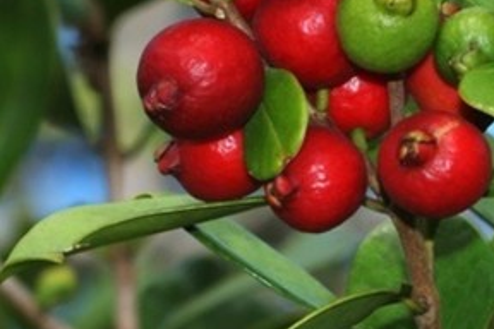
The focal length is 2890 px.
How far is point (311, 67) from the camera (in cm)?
67.7
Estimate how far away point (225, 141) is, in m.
0.681
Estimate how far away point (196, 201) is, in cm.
69.1
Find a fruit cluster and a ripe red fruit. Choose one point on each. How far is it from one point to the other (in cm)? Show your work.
Fruit cluster: at (333, 60), depth: about 67.8 cm
Ripe red fruit: at (199, 79), depth: about 65.6 cm
Difference in the image plane: about 3.0 cm
Depth difference = 67.8 - 65.6 = 2.2 cm
Total distance = sqrt(difference in the image plane^2 + depth difference^2) = sqrt(3.0^2 + 2.2^2) = 3.7 cm
